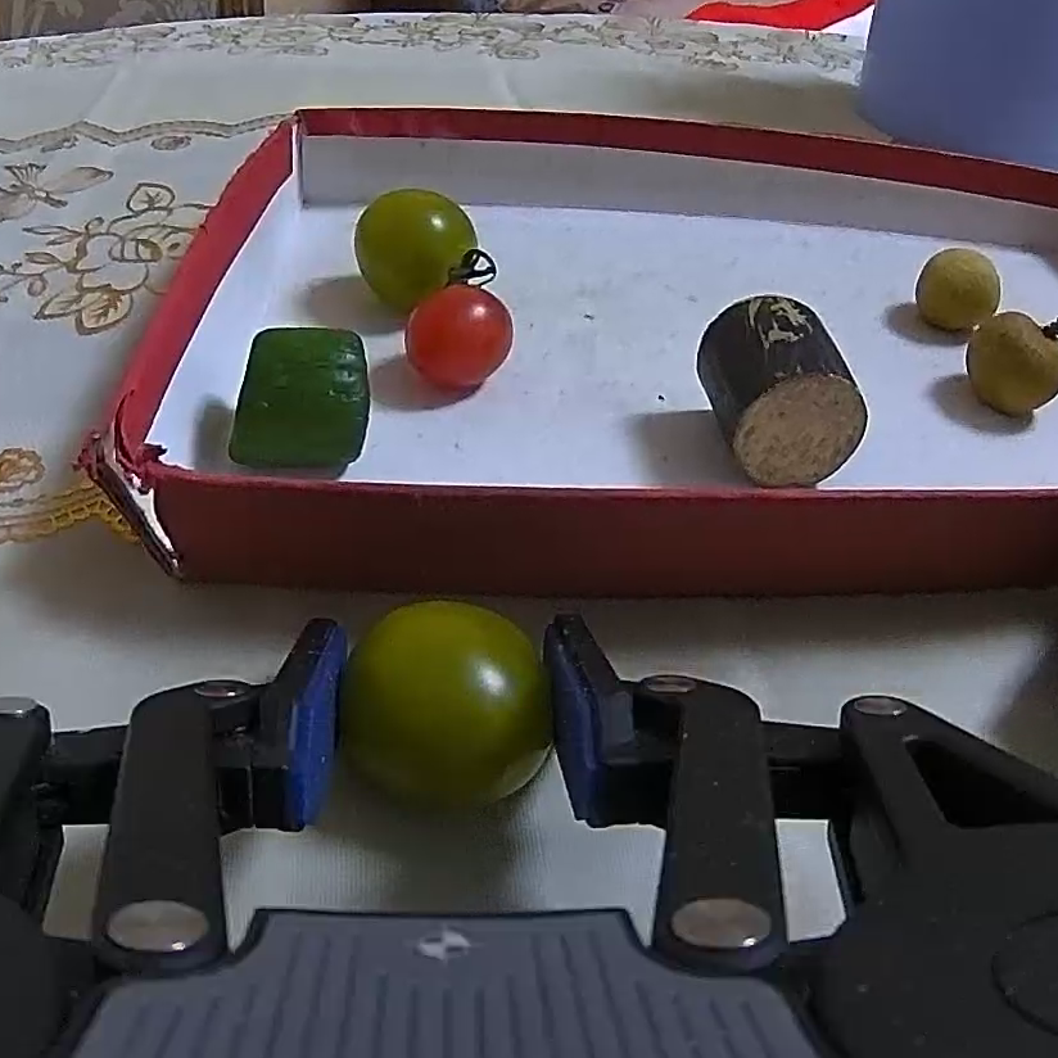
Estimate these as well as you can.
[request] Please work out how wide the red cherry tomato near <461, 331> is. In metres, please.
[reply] Roughly 0.027m.
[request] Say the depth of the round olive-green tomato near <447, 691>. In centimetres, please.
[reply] Roughly 13.0cm.
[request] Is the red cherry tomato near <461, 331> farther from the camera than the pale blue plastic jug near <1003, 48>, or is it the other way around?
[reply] The pale blue plastic jug.
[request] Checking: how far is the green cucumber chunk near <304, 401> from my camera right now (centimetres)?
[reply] Roughly 20.4cm.
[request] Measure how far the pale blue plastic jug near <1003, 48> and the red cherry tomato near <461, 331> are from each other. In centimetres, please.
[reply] Roughly 35.8cm.
